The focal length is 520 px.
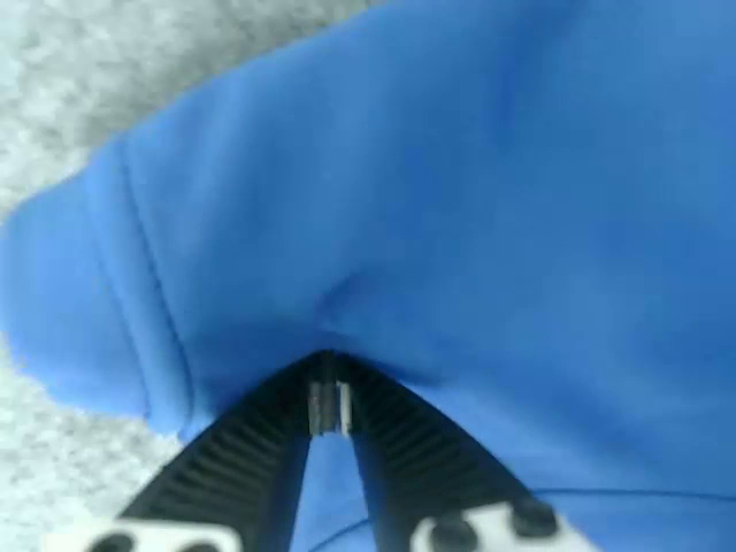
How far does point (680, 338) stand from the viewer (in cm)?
11.9

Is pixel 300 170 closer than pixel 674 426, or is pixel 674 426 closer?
pixel 300 170

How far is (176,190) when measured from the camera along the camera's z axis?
0.100m

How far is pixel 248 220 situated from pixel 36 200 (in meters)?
0.045

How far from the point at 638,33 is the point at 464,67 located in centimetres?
3.3

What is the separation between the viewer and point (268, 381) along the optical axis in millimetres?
113

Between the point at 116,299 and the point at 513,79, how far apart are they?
0.090 metres

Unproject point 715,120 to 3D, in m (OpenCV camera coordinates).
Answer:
(0.069, -0.031, 0.102)

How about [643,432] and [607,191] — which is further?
[643,432]

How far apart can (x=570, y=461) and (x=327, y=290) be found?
0.255 feet

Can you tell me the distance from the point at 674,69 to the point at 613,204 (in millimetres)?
27

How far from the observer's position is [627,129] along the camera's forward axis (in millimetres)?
103

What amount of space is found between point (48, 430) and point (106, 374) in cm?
3.8

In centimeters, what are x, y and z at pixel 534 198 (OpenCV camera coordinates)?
(3.5, -1.6, 10.8)

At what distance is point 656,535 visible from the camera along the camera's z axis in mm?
137

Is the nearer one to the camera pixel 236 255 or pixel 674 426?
pixel 236 255

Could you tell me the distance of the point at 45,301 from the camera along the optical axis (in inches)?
4.21

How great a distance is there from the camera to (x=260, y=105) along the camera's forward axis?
9.6 centimetres

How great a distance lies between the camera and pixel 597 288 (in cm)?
11.5

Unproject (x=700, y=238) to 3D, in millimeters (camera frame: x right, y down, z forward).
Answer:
(71, -8, 111)

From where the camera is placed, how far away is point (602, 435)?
129 millimetres
